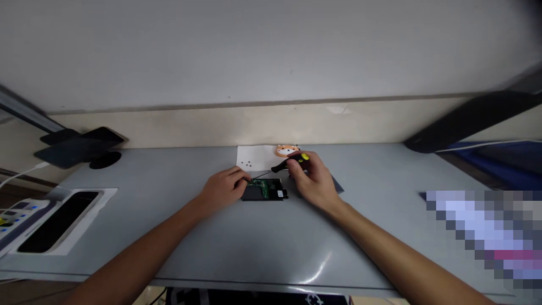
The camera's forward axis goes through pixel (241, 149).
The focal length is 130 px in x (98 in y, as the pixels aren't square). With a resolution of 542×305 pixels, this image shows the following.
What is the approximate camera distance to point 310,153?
0.242 metres

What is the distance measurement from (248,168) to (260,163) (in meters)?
0.040

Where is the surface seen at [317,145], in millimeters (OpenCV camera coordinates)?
(244, -18, 423)

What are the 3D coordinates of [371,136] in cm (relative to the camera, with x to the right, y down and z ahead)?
(39.8, -5.3, 40.4)

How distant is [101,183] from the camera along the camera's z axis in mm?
381

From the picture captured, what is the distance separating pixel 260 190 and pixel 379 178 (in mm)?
359

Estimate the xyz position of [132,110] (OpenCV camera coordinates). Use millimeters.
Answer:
(-284, -137, 347)

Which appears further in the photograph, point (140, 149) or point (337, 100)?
point (140, 149)

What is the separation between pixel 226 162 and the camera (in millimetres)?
391

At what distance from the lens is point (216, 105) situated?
332mm

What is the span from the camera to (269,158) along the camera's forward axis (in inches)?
15.53

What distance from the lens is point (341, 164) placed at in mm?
401

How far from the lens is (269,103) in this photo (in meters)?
0.319

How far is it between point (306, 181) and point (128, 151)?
0.570 m

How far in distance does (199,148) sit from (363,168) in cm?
50.9

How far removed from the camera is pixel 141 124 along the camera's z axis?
1.237ft

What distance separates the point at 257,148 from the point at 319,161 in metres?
0.221

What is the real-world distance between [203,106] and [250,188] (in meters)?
0.292

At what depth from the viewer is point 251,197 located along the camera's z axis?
309 millimetres
